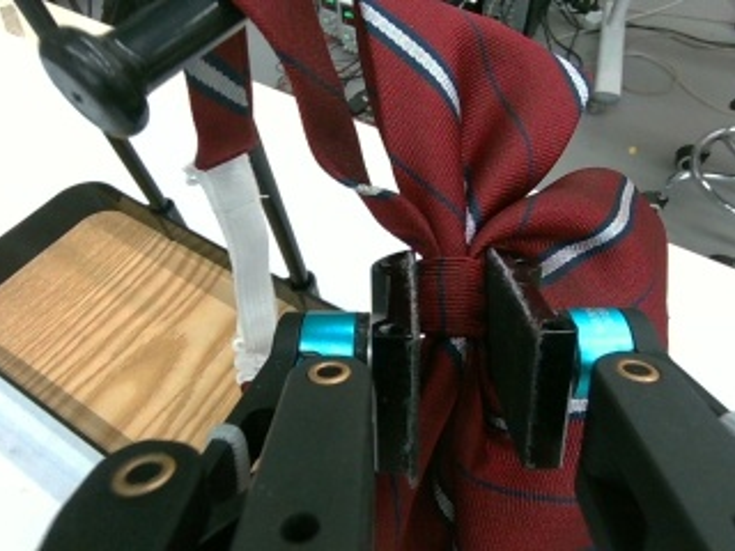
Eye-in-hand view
Prompt: Give me the range from the camera to the spot at pixel x=699, y=295. A rough figure will do. Spell it out.
Response: twenty-seven centimetres

Prompt: How far away from the viewer does the spot at pixel x=478, y=120 sit? A rough figure will do. Spell it out.
Response: ten centimetres

Prompt: the depth at the spot at pixel x=76, y=480? A rough figure will do. Spell it out.
Response: twenty-one centimetres

Prompt: delta depth the spot at pixel x=616, y=99 vs the spot at pixel x=187, y=152? A rough figure will do. Spell it out.
Response: ninety-seven centimetres

